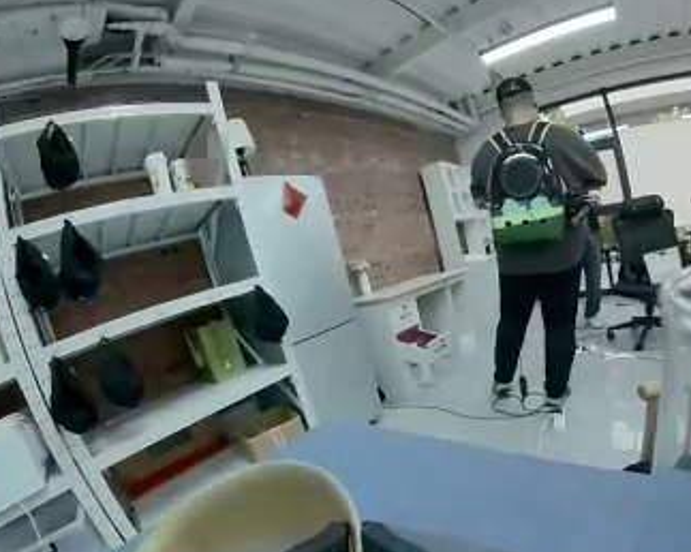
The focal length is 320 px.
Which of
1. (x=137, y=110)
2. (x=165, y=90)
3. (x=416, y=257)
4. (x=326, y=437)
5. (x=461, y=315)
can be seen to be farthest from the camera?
(x=416, y=257)

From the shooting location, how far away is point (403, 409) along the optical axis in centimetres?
199.2

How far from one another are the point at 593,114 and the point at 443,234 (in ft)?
8.459

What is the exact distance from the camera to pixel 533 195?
133.8 cm

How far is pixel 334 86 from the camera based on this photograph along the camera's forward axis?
2.661 m

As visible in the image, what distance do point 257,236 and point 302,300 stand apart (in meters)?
0.382

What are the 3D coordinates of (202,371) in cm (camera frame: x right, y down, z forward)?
(-77.6, 48.0, 160.1)

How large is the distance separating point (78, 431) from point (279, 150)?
222.1 cm

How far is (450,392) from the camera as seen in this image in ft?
6.708

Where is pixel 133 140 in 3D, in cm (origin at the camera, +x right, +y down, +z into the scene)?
(-98.7, -69.3, 141.9)

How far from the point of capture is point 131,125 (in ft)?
4.241

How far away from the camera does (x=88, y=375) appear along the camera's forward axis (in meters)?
1.298

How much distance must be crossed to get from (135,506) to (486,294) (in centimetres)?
308.7

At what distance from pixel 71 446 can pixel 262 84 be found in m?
2.499

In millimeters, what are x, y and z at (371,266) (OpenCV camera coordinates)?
(228, -89, 2930)

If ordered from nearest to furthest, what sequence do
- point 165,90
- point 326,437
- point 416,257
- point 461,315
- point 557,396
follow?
1. point 326,437
2. point 557,396
3. point 165,90
4. point 461,315
5. point 416,257

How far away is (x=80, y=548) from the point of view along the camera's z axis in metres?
0.659

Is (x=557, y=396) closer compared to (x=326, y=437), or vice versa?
(x=326, y=437)

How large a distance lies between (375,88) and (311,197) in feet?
5.958

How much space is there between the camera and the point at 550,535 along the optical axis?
0.116 metres

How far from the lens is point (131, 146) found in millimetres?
1459

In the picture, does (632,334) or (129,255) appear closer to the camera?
(129,255)
